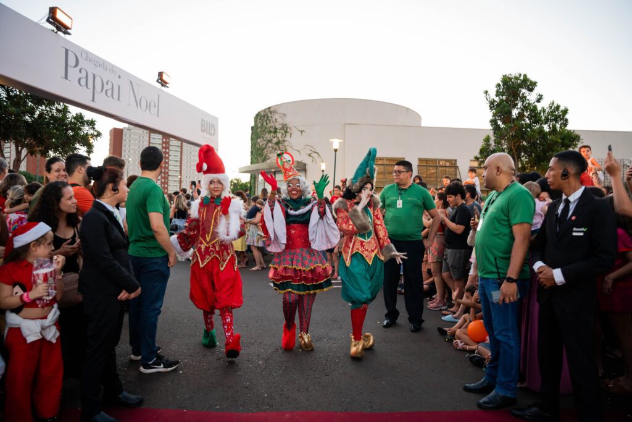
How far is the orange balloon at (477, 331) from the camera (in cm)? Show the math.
Opposite edges: (477, 319), (477, 343)
Physical size: about 27.6 cm
Size in the image = 343 - 319 = 24 px
Focal length: about 360 px
Depth = focal length * physical size / size in the image = 360 * 27.6 / 24 = 414.0 cm
